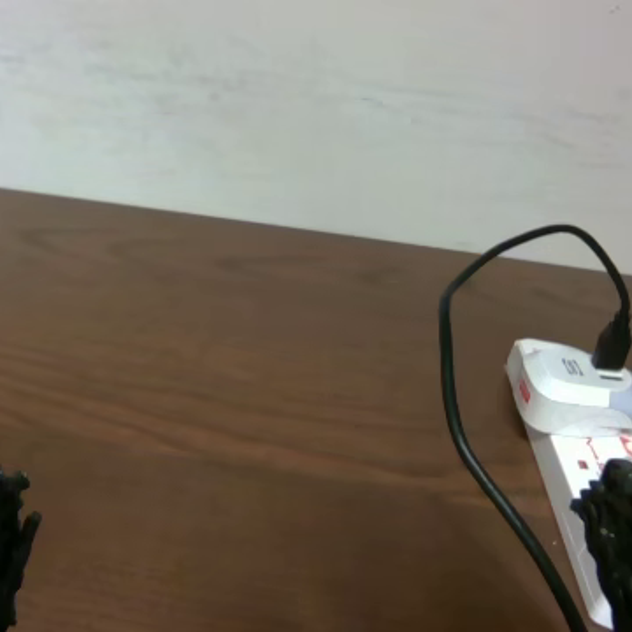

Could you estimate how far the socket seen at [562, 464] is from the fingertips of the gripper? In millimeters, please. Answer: Measured from the fingertips, the socket seen at [562, 464] is 271 mm away.
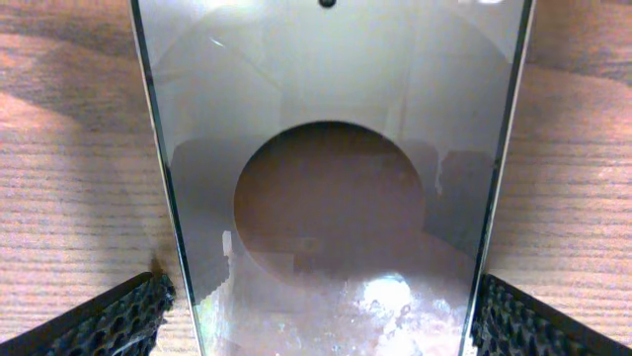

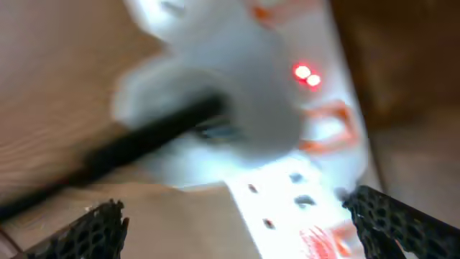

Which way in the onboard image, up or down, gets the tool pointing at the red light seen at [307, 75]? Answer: As shown by the wrist cam, the gripper reaches the red light seen at [307, 75] in aim by moving up.
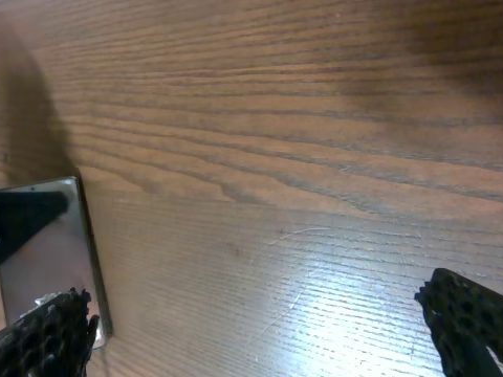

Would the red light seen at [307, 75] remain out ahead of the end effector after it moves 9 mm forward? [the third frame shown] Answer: Yes
